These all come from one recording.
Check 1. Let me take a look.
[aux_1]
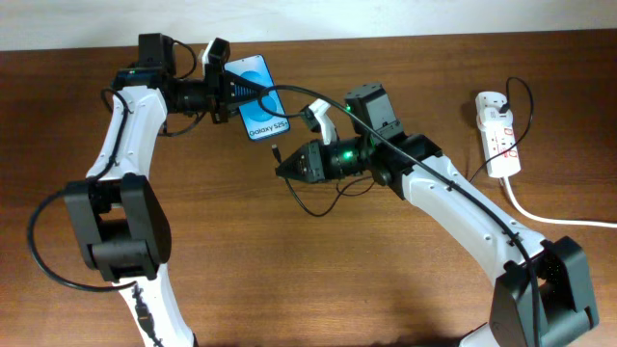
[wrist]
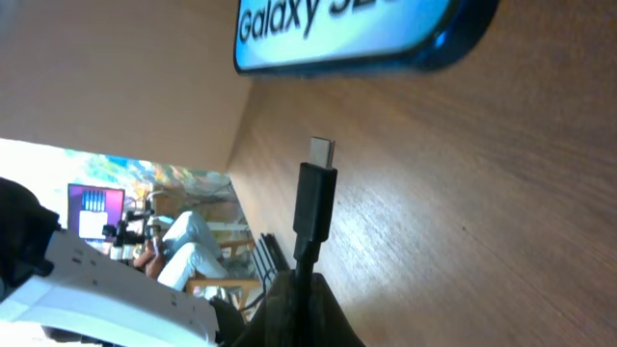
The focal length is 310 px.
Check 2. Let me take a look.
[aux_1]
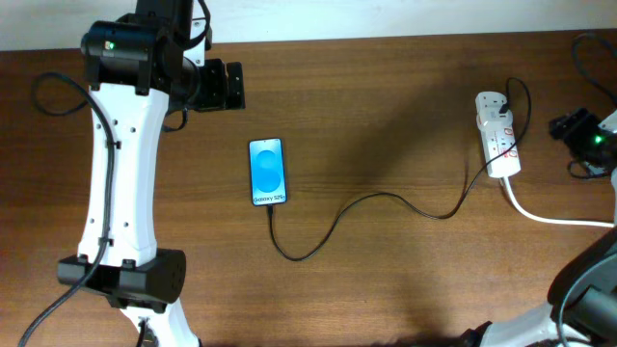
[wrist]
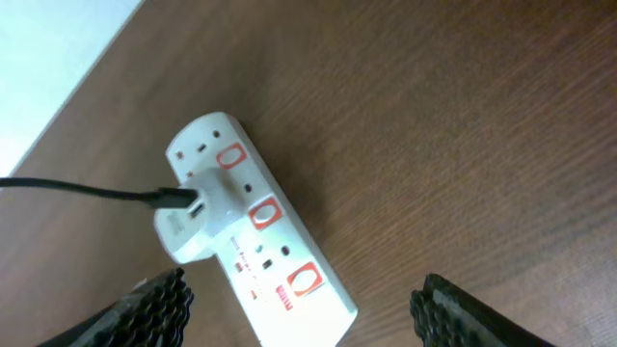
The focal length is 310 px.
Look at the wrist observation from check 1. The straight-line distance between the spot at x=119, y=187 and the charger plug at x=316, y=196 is 2.930 metres.
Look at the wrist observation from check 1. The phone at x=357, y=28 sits 0.052 metres from the camera.
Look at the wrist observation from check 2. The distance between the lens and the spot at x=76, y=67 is 0.370 metres.
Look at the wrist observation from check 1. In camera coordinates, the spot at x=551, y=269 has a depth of 0.218 metres.
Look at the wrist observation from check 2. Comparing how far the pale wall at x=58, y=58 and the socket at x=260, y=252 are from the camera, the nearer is the socket.
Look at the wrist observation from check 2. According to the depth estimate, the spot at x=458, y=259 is 0.196 metres from the camera.
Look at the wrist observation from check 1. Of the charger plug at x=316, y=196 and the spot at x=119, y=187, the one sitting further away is the spot at x=119, y=187.
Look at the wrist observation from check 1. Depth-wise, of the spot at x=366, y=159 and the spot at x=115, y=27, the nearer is the spot at x=366, y=159.
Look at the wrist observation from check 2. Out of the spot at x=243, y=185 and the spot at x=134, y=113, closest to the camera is the spot at x=243, y=185.
